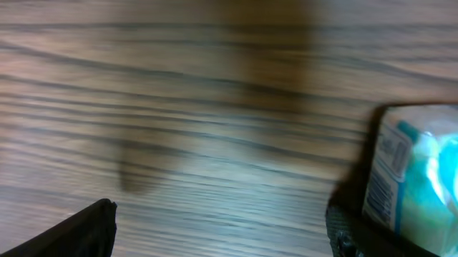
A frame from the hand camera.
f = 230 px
Which way should I jog the tool to line it up with the crinkled teal plastic packet, left or right? Answer: Right.
What is the depth value of the crinkled teal plastic packet? Answer: 65 mm.
